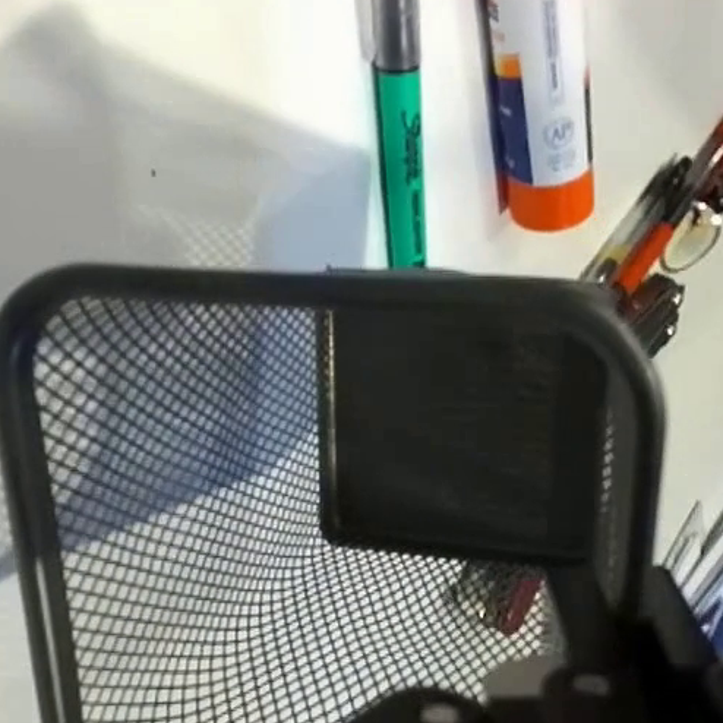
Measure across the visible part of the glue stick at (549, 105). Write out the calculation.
Actual size ≈ 2.8 cm
Edge pixels: (494, 109), (589, 103)
Size in pixels = √((589 - 494)² + (109 - 103)²) = 95 px
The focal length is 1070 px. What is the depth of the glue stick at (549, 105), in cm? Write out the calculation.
Distance = focal length × actual size / size in pixels = 1070 × 2.8 / 95 = 31.5 cm
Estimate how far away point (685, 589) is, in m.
0.69
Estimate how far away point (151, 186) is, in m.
0.23
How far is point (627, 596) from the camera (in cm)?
15.4
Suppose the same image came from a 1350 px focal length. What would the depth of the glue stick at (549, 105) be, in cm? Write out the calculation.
Distance = focal length × actual size / size in pixels = 1350 × 2.8 / 95 = 39.8 cm
